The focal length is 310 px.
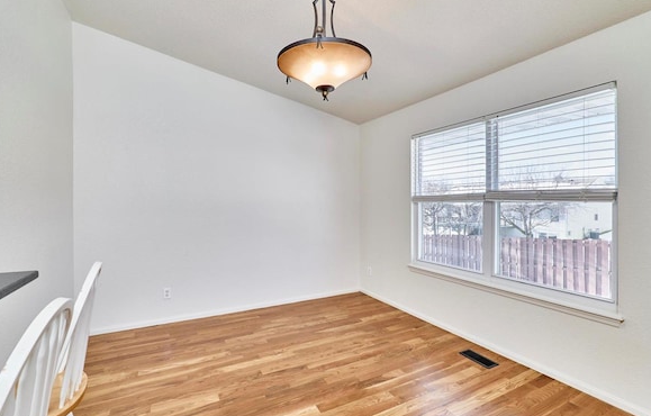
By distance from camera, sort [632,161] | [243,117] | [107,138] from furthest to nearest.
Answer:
[243,117] > [107,138] > [632,161]

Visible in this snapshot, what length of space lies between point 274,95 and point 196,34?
123cm

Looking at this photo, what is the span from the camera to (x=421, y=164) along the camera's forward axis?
363 cm

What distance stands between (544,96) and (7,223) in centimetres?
375

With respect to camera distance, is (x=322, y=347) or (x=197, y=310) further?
(x=197, y=310)

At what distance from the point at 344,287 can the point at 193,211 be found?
234 centimetres

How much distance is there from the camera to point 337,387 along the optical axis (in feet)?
7.30

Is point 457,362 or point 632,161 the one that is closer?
point 632,161

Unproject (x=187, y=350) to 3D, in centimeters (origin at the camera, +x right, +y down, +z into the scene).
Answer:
(-125, 128, 274)

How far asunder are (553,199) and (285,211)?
2.82 m

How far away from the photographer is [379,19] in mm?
2237

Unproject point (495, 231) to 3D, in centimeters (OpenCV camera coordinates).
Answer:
(154, 21, 282)

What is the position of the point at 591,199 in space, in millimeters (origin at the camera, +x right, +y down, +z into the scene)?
(1824, -58, 2142)

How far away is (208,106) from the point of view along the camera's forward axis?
3.55 meters

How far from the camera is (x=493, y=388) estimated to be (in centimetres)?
222

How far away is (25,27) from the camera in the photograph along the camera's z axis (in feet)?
6.56

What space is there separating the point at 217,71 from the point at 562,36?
3.26 m

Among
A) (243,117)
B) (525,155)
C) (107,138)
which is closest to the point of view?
(525,155)

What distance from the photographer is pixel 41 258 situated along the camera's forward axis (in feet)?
7.36

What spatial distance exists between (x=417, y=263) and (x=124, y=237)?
10.6 ft

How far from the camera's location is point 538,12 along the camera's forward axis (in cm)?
197

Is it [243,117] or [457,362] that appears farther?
[243,117]

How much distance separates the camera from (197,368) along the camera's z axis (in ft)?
8.05
